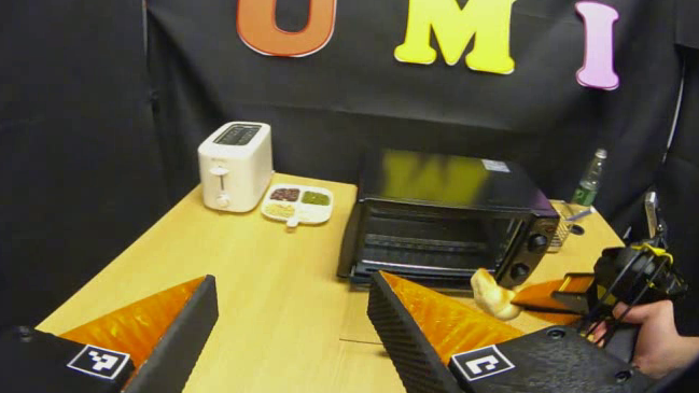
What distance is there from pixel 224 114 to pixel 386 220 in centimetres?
54.1

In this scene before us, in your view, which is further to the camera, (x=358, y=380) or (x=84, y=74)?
(x=84, y=74)

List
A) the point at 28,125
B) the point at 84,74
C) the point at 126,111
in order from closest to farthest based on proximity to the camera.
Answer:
the point at 28,125 → the point at 84,74 → the point at 126,111

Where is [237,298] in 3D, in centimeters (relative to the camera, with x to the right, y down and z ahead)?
(-15.3, 17.3, 45.9)

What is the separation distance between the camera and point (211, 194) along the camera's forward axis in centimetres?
63.1

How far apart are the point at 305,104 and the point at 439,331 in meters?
0.80

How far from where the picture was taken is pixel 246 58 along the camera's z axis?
29.97 inches

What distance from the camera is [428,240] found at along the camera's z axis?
0.57 metres

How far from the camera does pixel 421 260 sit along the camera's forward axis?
53.1 centimetres

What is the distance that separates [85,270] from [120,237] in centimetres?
15.5

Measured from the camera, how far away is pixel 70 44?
0.47 m

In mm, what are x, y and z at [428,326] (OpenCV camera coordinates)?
(28, 52, 110)

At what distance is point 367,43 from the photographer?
758 millimetres

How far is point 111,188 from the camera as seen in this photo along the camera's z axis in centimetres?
72.5

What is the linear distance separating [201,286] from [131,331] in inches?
1.72

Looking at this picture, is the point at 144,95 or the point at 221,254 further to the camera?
the point at 144,95

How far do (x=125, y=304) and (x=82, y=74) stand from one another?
1.843 feet

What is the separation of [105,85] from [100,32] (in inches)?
5.70

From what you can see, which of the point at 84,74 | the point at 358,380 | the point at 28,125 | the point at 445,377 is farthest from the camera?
the point at 84,74

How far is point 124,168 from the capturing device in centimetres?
75.3

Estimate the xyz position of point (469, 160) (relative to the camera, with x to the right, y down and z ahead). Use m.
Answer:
(0.211, -0.063, 0.578)

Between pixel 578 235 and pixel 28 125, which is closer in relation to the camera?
pixel 28 125

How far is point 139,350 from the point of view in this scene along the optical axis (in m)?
0.08
